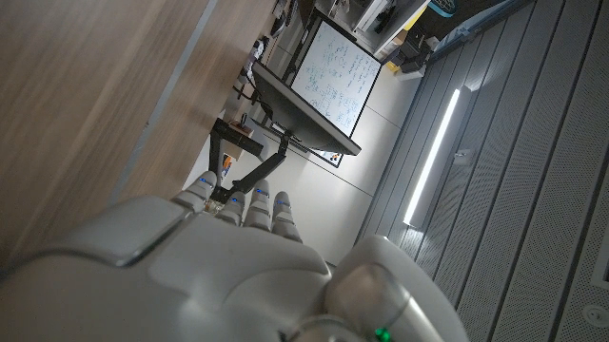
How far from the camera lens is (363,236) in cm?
232.2

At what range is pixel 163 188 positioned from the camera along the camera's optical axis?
376 mm

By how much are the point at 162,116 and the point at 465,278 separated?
169.5cm

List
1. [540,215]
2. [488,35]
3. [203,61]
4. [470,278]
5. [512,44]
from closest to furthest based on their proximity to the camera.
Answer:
[203,61]
[540,215]
[470,278]
[512,44]
[488,35]

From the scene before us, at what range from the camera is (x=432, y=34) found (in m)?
2.143

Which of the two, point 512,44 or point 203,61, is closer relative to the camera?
point 203,61

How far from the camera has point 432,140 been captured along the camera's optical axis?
2039 mm

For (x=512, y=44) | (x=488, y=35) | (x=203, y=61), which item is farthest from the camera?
(x=488, y=35)

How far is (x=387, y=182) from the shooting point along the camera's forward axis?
7.703 feet

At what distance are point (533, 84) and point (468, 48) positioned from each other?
0.956 metres

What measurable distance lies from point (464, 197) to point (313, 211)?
132.4cm

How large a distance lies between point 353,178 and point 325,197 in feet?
1.262

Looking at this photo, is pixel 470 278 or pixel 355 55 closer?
pixel 470 278

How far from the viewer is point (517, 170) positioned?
1297mm

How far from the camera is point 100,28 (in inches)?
5.72

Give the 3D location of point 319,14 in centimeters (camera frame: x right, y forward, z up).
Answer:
(18.5, 207.6, 147.1)

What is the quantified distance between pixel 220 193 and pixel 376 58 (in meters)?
2.235

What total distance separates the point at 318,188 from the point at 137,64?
216.5 centimetres

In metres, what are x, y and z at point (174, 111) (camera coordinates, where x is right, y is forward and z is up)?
(-0.175, 0.293, 0.083)

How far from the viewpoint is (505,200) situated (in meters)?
1.281

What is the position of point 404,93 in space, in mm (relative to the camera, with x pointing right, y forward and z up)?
(1265, 2554, 925)

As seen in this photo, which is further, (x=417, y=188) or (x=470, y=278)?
(x=417, y=188)

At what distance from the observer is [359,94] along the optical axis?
2.178 m
